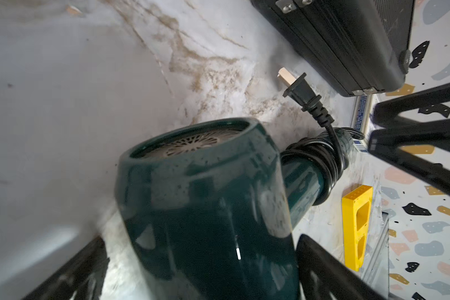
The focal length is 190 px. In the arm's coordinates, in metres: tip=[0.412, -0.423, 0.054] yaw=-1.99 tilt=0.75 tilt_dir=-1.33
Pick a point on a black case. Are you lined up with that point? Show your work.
Black case: pixel (326, 9)
Going straight down, the gripper lands at: (173, 223)
Gap right in the picture ≈ 0.098 m
Gap up in the picture ≈ 0.134 m
Picture right, in the arm's axes = (cos(yaw), sin(yaw)) = (cos(-1.99), sin(-1.99)) = (-0.407, -0.913)
Picture up, in the arm's axes = (-sin(yaw), cos(yaw)) = (0.913, -0.407)
Move = gap right · picture right + gap up · picture up = 0.098 · (-0.407, -0.913) + 0.134 · (0.913, -0.407) = (0.082, -0.144) m
Goal = tip + move = (0.412, -0.423) + (0.082, -0.144) = (0.494, -0.567) m
Distance to move = √(0.082² + (-0.144)²) = 0.166 m
Lined up (within 0.02 m)? 0.166 ≥ 0.02, so no
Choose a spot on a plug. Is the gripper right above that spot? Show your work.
Plug: pixel (300, 91)
Going straight down, the gripper lands at: (173, 223)
Gap right in the picture ≈ 0.101 m
Gap up in the picture ≈ 0.083 m
Picture right, in the arm's axes = (cos(yaw), sin(yaw)) = (cos(-1.99), sin(-1.99)) = (-0.407, -0.913)
Picture up, in the arm's axes = (-sin(yaw), cos(yaw)) = (0.913, -0.407)
Move = gap right · picture right + gap up · picture up = 0.101 · (-0.407, -0.913) + 0.083 · (0.913, -0.407) = (0.035, -0.126) m
Goal = tip + move = (0.412, -0.423) + (0.035, -0.126) = (0.447, -0.549) m
Distance to move = √(0.035² + (-0.126)²) = 0.131 m
Lined up (within 0.02 m)? 0.131 ≥ 0.02, so no
